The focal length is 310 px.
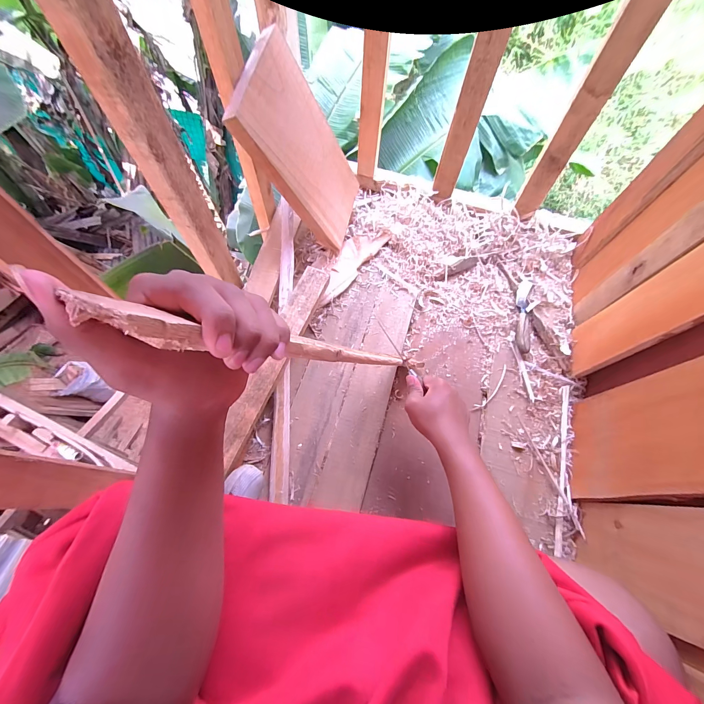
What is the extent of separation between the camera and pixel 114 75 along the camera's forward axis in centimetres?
31.3

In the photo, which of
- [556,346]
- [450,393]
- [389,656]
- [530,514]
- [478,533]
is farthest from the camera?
[556,346]

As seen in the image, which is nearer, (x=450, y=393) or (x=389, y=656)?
(x=389, y=656)

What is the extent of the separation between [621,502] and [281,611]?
0.472 meters

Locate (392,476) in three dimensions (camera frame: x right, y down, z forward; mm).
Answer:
(72, 221, 552)

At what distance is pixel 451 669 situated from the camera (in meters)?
0.296

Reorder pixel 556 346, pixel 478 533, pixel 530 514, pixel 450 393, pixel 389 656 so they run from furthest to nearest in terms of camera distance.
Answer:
1. pixel 556 346
2. pixel 530 514
3. pixel 450 393
4. pixel 478 533
5. pixel 389 656

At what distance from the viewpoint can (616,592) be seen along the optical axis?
34.1 centimetres

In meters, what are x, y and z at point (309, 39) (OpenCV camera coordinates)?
(-0.282, -2.077, 2.071)

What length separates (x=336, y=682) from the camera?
0.291m

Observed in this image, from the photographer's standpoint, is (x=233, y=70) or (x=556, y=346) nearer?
(x=233, y=70)

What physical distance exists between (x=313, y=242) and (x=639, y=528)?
0.773 m

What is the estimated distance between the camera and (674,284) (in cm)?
45.9

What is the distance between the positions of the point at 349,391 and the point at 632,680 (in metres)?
0.472

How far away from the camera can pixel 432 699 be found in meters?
0.281

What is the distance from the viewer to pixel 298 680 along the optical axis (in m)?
0.291

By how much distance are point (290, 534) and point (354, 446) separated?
0.778 ft

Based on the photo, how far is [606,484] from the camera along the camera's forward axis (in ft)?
1.526

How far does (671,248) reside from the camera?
48.1 centimetres

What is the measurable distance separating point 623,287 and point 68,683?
33.08 inches

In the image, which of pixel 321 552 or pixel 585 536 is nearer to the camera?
pixel 321 552

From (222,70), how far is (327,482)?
66.9cm

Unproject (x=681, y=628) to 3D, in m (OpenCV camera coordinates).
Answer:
(0.350, 0.293, 0.330)
